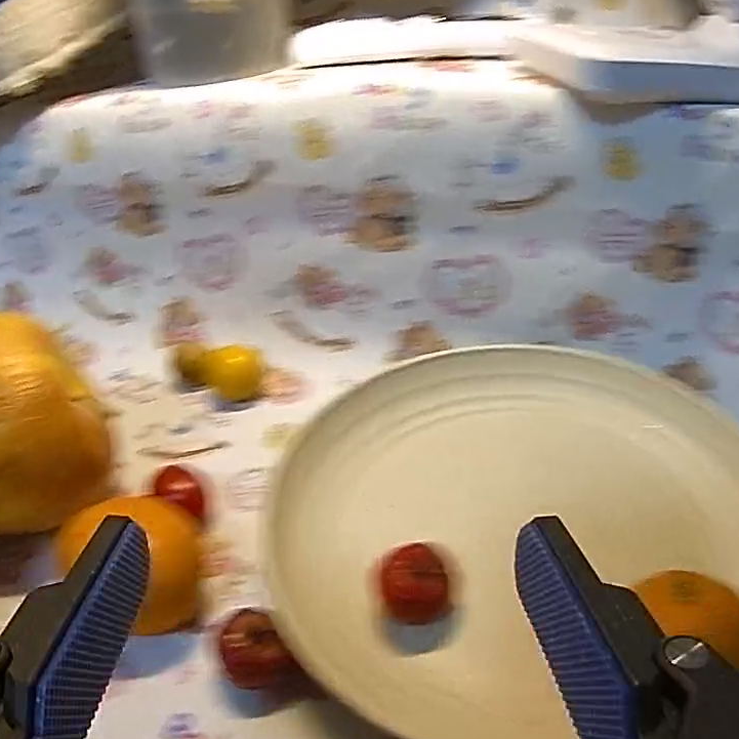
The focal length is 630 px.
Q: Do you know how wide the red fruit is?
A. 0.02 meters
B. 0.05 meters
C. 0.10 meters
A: A
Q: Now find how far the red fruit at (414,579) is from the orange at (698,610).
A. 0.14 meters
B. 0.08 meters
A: B
